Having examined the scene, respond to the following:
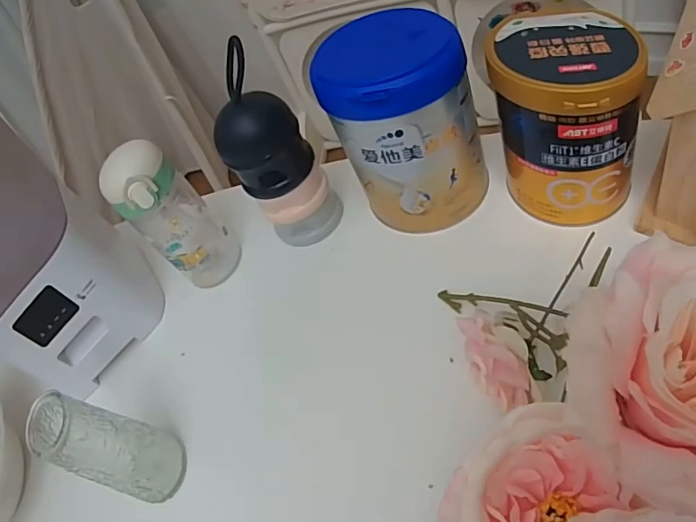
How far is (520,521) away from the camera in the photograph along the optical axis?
17.1 cm

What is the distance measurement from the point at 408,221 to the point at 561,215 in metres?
0.147

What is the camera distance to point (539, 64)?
37.0 centimetres

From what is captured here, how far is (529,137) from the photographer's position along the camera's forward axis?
1.409 ft

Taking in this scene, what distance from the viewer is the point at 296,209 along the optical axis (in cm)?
52.7

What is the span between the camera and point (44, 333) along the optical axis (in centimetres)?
49.0

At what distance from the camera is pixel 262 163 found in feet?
1.596

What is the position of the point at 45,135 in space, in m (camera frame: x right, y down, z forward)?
(-0.959, -0.445, 1.478)

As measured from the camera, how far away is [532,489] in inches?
7.28

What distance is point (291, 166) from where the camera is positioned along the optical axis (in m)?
0.500

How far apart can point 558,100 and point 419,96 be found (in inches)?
4.05

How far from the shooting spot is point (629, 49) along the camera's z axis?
353 mm

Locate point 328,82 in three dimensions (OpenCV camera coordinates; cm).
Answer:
(-1.9, -14.3, 41.2)

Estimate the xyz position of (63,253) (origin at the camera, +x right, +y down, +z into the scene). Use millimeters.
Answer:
(-278, -21, 471)
